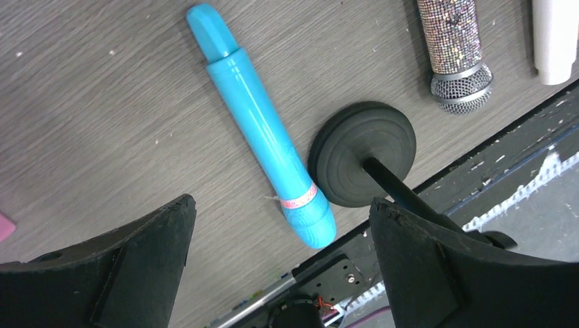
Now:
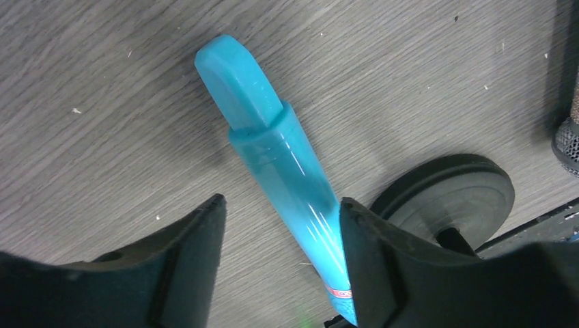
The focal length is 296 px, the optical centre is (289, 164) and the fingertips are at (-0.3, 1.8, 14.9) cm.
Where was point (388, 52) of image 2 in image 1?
[304, 23]
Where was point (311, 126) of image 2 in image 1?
[261, 71]
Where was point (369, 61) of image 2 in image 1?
[292, 27]
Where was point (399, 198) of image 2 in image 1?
[329, 130]
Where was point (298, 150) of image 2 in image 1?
[248, 75]
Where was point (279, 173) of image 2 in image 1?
[235, 85]
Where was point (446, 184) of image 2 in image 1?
[359, 117]
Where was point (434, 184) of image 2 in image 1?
[350, 117]
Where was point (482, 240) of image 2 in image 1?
[401, 172]
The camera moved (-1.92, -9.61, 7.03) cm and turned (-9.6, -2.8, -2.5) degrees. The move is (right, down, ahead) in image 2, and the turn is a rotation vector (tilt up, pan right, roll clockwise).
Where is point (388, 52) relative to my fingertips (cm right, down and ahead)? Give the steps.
Same point in image 1: (304, 23)
Lens distortion: small
Corrected for the turn = (304, 23) rotated by (9.6, 2.8, 2.5) degrees = (329, -43)
Parallax in y = -43 − 52 = -95 px
Pixels from centre = -43 − 164 = -207 px
Depth = (focal length × move down − pixels from centre × move ahead) / parallax = (296 × (-9.61) − (-207) × 7.03) / (-95) = (-2844.56 − (-1455.21)) / (-95) = -1389.35 / (-95) = 14.6 cm
Right of the camera = (x − centre x) × depth / focal length = (388 − 289) × 14.6 / 296 = 4.9 cm
Down from the camera = (y − centre y) × depth / focal length = (52 − 164) × 14.6 / 296 = -5.5 cm
From the fingertips = (right, down, depth) − fingertips = (4.9, -5.5, 14.6) − (-0.3, 1.8, 14.9) = (5.2, -7.3, -0.3) cm
Is that point where the fingertips would close? no
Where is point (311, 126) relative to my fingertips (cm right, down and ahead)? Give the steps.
Same point in image 1: (261, 71)
Lens distortion: small
Corrected for the turn = (261, 71) rotated by (9.6, 2.8, 2.5) degrees = (280, 12)
Parallax in y = 12 − 126 = -114 px
Pixels from centre = 12 − 164 = -152 px
Depth = (focal length × move down − pixels from centre × move ahead) / parallax = (296 × (-9.61) − (-152) × 7.03) / (-114) = (-2844.56 − (-1068.56)) / (-114) = -1776 / (-114) = 15.6 cm
Right of the camera = (x − centre x) × depth / focal length = (311 − 289) × 15.6 / 296 = 1.2 cm
Down from the camera = (y − centre y) × depth / focal length = (126 − 164) × 15.6 / 296 = -2.0 cm
From the fingertips = (right, down, depth) − fingertips = (1.2, -2.0, 15.6) − (-0.3, 1.8, 14.9) = (1.5, -3.8, 0.7) cm
Is that point where the fingertips would close? no
